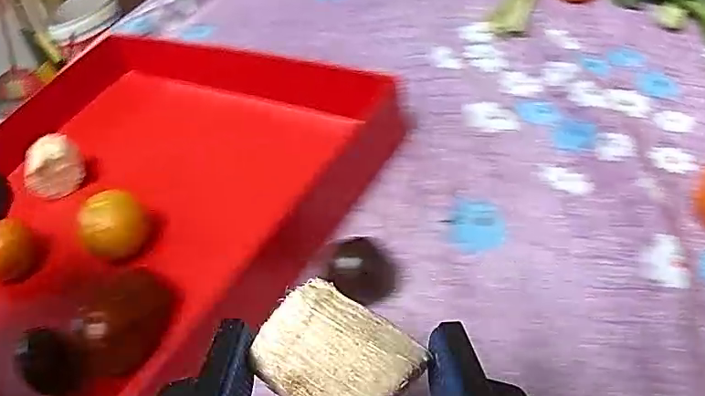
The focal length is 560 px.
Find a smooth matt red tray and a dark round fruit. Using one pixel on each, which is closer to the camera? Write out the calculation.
Smooth matt red tray: pixel (250, 154), depth ~ 28.6 cm
Dark round fruit: pixel (362, 269), depth ~ 20.1 cm
Comparison: 20.1 < 28.6
Closer to the camera: dark round fruit
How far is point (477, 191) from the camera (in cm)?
23.8
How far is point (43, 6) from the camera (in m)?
1.901
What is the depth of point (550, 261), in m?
0.203
